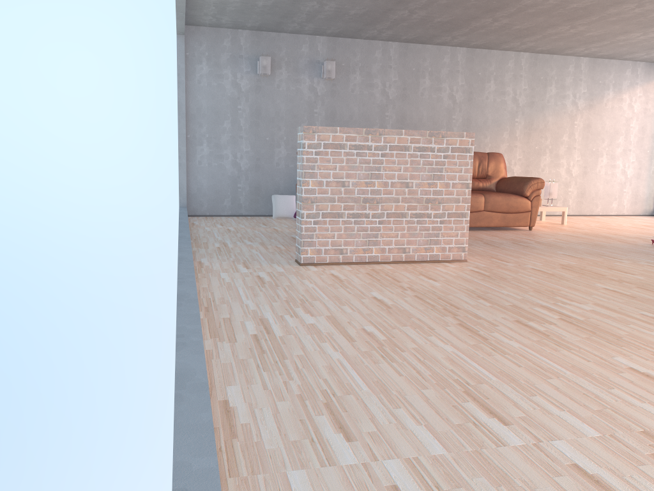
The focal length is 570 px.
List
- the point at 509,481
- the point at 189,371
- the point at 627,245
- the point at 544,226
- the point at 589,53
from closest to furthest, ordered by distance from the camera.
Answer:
1. the point at 509,481
2. the point at 189,371
3. the point at 627,245
4. the point at 544,226
5. the point at 589,53

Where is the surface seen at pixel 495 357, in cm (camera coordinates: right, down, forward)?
(72, 48, 242)

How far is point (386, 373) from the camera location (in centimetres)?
221

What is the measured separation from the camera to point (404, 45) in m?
8.05

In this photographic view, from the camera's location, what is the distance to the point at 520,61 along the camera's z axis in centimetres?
852

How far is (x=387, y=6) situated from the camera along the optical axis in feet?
20.2

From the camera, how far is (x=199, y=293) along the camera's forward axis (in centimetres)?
340

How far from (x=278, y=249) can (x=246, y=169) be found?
2.91 meters

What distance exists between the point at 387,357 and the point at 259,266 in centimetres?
209

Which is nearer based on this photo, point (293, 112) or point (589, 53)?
point (293, 112)

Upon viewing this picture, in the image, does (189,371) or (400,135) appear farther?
(400,135)

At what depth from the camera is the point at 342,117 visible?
798 centimetres

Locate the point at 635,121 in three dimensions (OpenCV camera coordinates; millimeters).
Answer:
(5010, -2005, 9189)

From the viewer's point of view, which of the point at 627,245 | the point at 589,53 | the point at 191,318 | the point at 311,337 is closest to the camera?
the point at 191,318

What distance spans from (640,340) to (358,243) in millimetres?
2201

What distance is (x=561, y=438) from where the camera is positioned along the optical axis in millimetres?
1715

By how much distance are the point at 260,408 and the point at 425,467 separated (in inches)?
23.3

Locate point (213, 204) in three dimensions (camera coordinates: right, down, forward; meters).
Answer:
(-1.55, -0.55, 7.72)

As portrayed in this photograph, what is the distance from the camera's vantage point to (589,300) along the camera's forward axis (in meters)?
3.49

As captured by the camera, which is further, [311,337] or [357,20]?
[357,20]

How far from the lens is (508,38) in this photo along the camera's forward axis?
7.61 meters

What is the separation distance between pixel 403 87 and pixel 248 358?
6.57 m

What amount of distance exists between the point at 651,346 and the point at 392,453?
1.66m
